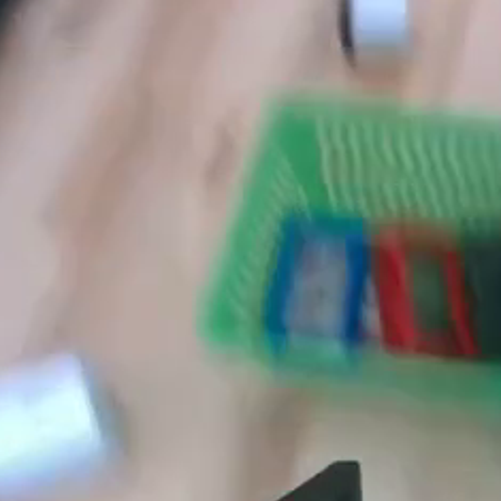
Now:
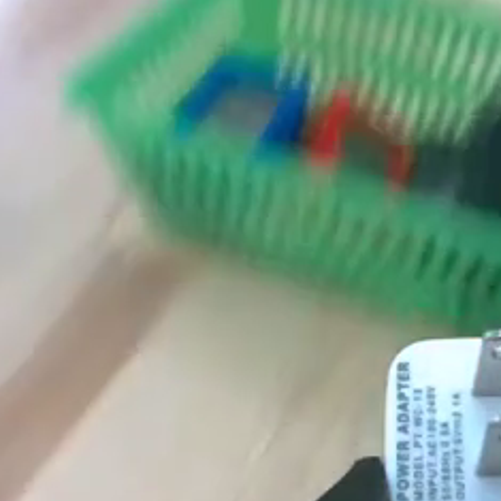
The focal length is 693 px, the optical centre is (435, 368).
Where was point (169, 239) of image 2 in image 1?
[289, 393]
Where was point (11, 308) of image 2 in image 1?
[195, 488]
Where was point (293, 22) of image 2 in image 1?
[335, 167]
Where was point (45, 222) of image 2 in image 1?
[189, 401]
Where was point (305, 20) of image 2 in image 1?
[346, 164]
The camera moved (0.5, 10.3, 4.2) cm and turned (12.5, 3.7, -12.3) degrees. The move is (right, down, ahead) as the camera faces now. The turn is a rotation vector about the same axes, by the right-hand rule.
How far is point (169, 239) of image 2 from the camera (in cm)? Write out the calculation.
Same point in image 1: (289, 393)
Lens distortion: small
With the camera's turn undone = (289, 393) rotated by (-12.5, -3.7, 12.3) degrees = (218, 510)
Shift in y = 510 − 239 = 271 px
Pixels from centre = 510 − 368 = 142 px
Depth = (focal length × move down − pixels from centre × move ahead) / shift = (693 × 10.3 − 142 × 4.2) / 271 = (7137.9 − 596.4) / 271 = 6541.5 / 271 = 24.1 cm
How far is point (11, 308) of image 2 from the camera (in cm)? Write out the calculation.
Same point in image 1: (195, 488)
Lens distortion: small
With the camera's turn undone = (195, 488) rotated by (-12.5, -3.7, 12.3) degrees = (89, 591)
Shift in y = 591 − 308 = 283 px
Pixels from centre = 591 − 368 = 223 px
Depth = (focal length × move down − pixels from centre × move ahead) / shift = (693 × 10.3 − 223 × 4.2) / 283 = (7137.9 − 936.6) / 283 = 6201.3 / 283 = 21.9 cm
